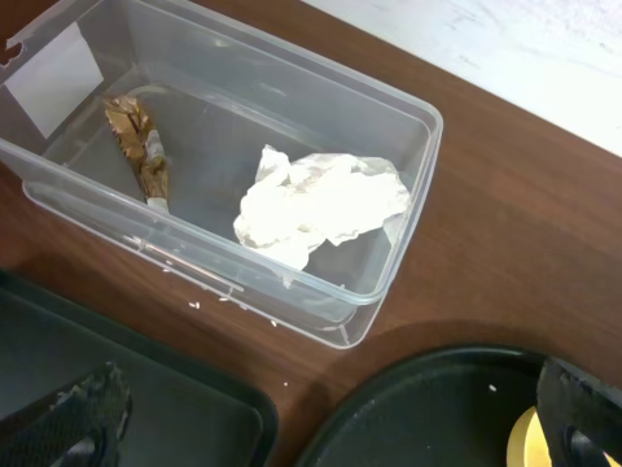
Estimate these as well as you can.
[INFO] end effector to the brownish-gold wrapper at (132, 129) axial: 318 mm
[INFO] tool tip to the shallow black tray at (14, 341) along axis: 171 mm
[INFO] left or right the shallow black tray at (14, 341): Left
[INFO] the brownish-gold wrapper at (132, 129) left/right of gripper: Left
